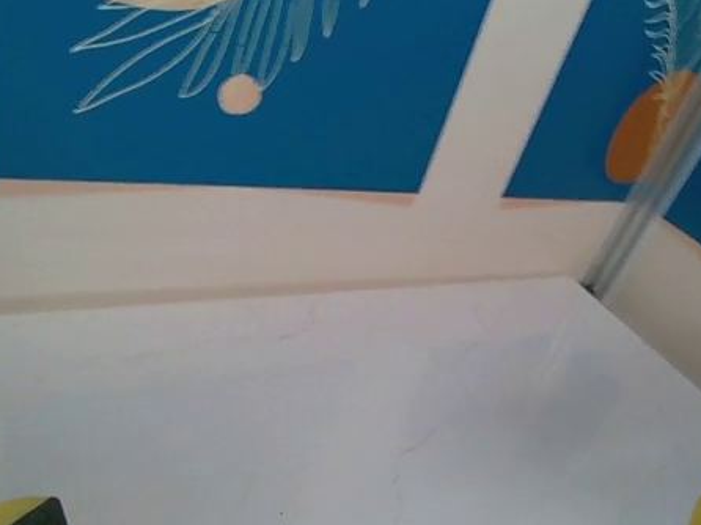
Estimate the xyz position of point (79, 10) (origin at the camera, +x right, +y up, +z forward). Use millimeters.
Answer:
(-191, 177, 447)

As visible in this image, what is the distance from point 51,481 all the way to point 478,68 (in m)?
0.527

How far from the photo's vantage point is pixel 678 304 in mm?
857

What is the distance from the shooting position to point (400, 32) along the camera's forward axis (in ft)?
1.868

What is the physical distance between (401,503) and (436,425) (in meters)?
0.104

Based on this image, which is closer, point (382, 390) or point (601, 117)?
point (382, 390)

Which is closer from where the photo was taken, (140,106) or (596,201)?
(140,106)

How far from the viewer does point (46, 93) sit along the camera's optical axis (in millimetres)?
468

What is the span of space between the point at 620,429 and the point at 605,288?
0.344m

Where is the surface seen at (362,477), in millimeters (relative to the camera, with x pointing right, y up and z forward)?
(10, -176, 499)

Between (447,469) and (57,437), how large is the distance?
315mm

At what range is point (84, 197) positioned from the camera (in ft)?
1.727

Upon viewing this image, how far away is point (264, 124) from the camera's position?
1.846ft

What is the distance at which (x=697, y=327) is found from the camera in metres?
0.835

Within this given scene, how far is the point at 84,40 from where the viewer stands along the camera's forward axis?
459 mm

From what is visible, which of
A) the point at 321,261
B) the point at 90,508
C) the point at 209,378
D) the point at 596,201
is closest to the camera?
the point at 90,508

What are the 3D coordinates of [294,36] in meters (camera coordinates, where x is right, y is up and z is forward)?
(-0.046, 0.188, 0.528)

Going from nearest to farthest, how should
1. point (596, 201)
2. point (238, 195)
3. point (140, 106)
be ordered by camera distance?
1. point (140, 106)
2. point (238, 195)
3. point (596, 201)

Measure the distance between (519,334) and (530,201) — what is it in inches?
6.73

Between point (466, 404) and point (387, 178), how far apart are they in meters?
0.249

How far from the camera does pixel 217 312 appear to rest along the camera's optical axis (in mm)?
626

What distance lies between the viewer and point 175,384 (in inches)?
20.82

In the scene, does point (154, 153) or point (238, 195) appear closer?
point (154, 153)
